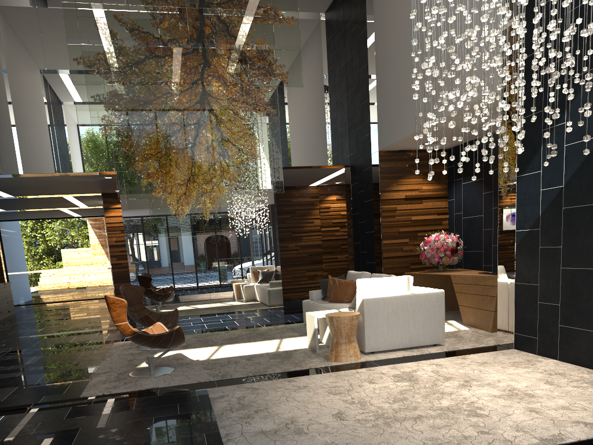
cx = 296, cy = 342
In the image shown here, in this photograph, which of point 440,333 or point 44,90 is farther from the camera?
point 44,90

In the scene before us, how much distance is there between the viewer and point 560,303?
4862 mm

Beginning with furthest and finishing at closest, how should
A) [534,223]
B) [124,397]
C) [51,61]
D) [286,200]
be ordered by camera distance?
[286,200] → [51,61] → [534,223] → [124,397]

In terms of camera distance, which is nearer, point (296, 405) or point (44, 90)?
point (296, 405)

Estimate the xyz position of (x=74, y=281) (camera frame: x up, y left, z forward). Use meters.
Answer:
(2.11, 7.67, 17.25)

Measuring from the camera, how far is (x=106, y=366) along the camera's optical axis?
6.12 metres

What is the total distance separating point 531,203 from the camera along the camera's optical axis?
5.08m

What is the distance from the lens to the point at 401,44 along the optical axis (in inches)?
288

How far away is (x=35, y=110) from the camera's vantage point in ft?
27.2

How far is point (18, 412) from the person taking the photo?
4456 millimetres

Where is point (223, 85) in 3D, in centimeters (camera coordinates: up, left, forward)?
(415, 118, 807)

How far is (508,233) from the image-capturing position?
216 inches

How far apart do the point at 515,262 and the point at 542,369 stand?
4.41ft

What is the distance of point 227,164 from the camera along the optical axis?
8.29 m

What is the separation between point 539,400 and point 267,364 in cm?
285

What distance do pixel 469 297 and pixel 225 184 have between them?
4338 mm

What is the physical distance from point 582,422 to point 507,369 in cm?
146

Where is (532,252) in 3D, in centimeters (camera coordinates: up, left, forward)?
(93, -243, 515)

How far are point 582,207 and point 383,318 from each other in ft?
7.29

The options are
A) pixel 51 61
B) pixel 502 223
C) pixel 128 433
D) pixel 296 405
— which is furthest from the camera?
pixel 51 61

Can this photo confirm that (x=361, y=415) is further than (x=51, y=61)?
No

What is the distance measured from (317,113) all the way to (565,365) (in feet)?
22.5

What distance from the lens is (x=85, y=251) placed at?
56.4 ft
